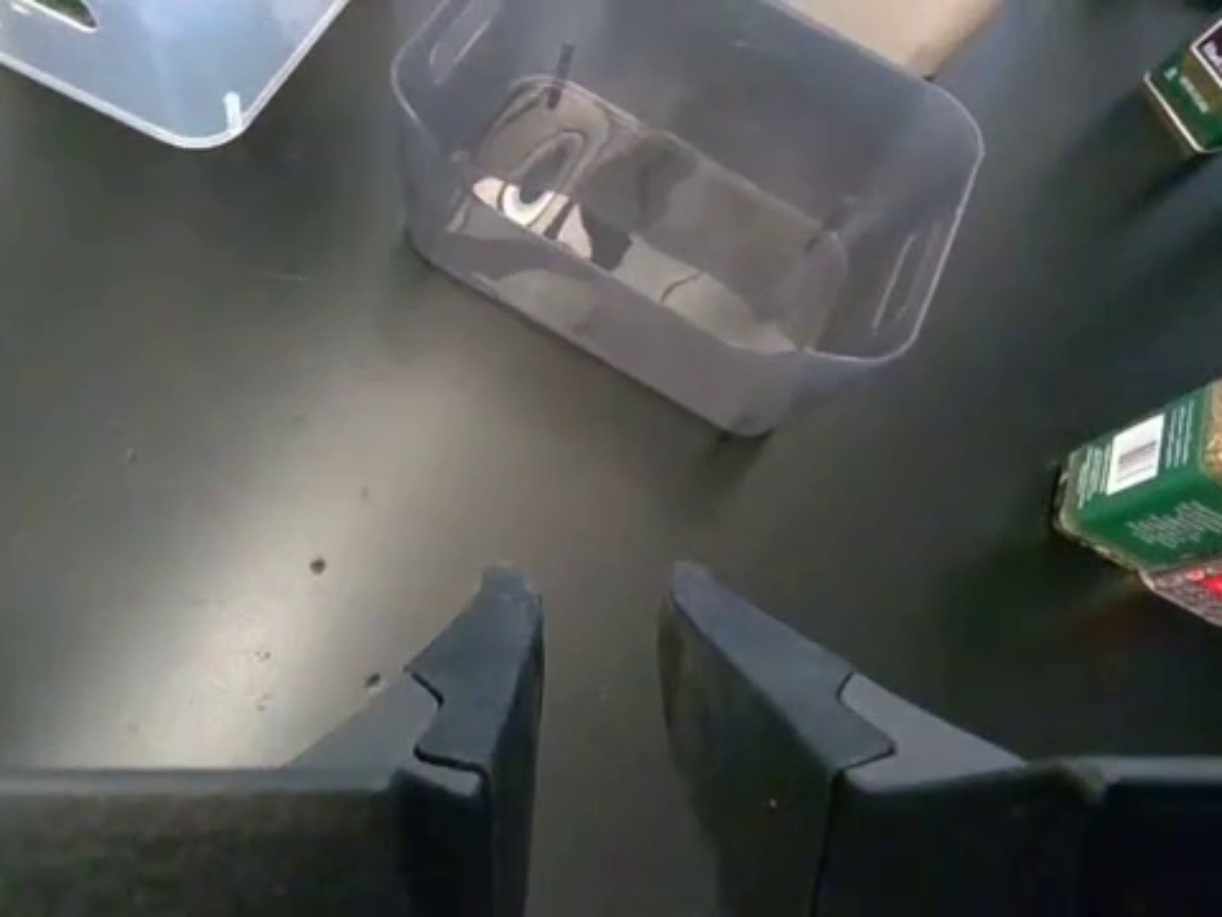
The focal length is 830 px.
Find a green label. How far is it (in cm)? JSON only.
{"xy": [1149, 508], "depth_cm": 32.2}
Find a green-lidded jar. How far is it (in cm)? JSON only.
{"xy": [1200, 485], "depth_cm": 30.0}
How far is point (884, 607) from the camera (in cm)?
34.1
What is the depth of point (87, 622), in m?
0.288
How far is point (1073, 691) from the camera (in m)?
0.343
